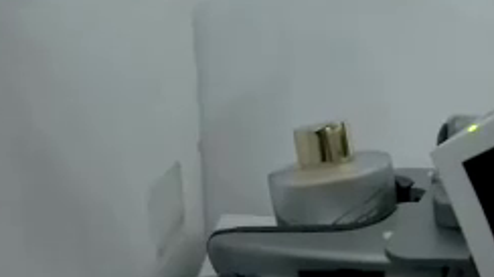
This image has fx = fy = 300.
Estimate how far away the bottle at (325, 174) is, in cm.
14.9
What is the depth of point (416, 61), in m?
0.244
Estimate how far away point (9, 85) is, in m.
0.086
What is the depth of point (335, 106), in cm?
26.4
